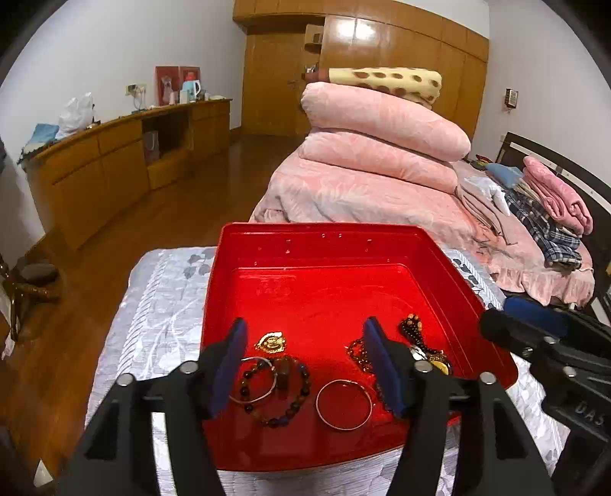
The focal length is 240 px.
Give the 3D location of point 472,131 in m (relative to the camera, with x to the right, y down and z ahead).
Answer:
(2.359, -1.819, 2.303)

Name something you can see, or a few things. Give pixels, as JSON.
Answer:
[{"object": "beaded bracelet", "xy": [296, 403]}, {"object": "thin silver bangle", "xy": [264, 396]}]

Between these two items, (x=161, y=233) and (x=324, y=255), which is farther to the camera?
(x=161, y=233)

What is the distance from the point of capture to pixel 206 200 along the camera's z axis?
144.7cm

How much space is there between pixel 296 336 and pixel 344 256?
4.80 inches

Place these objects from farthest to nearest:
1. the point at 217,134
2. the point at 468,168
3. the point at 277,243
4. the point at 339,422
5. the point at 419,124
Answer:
the point at 217,134, the point at 468,168, the point at 419,124, the point at 277,243, the point at 339,422

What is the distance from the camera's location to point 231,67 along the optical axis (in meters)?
2.41

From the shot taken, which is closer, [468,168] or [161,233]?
[161,233]

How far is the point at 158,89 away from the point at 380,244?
2443 mm

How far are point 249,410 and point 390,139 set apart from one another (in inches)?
33.35

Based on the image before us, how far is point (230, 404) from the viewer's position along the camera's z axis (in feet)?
0.51

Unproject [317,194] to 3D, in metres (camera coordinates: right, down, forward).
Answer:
(0.033, -0.186, 0.650)

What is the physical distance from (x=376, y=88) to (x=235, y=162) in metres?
1.77

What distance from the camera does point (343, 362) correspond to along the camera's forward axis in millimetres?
201

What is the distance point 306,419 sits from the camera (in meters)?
0.15

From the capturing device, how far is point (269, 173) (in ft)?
6.31

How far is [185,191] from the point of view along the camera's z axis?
1.52 metres

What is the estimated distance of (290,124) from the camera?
3190mm
